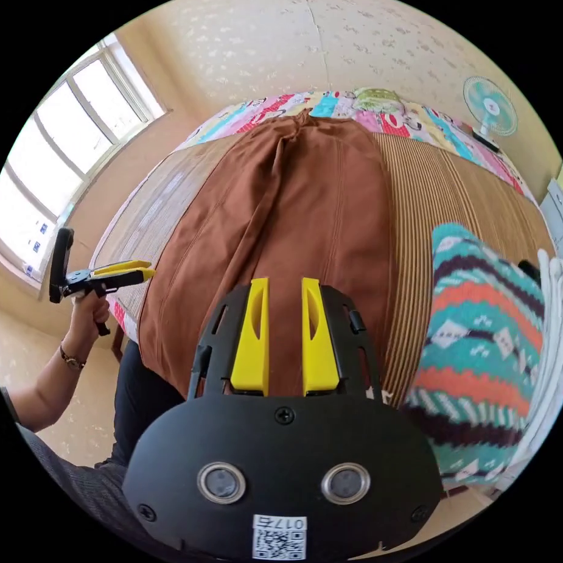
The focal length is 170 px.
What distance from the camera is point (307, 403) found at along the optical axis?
46 mm

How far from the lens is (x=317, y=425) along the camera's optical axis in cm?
4.0

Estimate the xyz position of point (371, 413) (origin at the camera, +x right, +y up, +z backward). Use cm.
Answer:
(3.0, -4.3, -4.2)

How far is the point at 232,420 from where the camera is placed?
0.135 feet

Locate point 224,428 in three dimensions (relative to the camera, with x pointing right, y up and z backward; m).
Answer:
(-0.018, -0.045, -0.039)

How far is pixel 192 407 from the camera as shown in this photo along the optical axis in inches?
1.71

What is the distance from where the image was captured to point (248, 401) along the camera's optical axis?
0.154 ft

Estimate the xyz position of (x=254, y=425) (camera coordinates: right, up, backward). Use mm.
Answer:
(-8, -43, -41)

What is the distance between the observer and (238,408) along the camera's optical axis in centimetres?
4.5

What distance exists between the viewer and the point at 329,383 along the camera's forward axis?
59mm

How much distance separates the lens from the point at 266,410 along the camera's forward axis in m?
0.045

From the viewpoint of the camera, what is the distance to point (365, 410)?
43 millimetres
